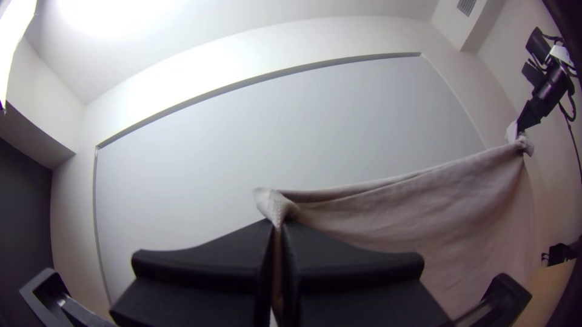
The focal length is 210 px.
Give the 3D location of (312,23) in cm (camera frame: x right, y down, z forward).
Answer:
(20.0, -80.0, 94.6)

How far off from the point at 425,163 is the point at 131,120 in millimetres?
1287

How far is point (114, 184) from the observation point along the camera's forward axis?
2.297ft

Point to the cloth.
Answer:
(418,212)

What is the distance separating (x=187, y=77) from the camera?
853mm

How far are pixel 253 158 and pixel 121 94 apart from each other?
2.919ft

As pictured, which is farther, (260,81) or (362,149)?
(260,81)

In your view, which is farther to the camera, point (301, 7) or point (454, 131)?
point (301, 7)

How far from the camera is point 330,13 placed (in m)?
0.933

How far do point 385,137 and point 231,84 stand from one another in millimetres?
646

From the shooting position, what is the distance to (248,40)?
91.3cm

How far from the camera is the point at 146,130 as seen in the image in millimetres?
787

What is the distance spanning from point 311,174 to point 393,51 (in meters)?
0.840

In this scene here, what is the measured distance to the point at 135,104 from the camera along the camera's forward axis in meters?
0.835

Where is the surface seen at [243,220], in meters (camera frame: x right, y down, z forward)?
(-0.101, 0.161, 0.620)

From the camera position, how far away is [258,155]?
2.287 ft

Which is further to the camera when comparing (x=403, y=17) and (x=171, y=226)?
(x=403, y=17)

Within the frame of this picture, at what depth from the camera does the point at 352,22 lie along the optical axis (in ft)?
3.113
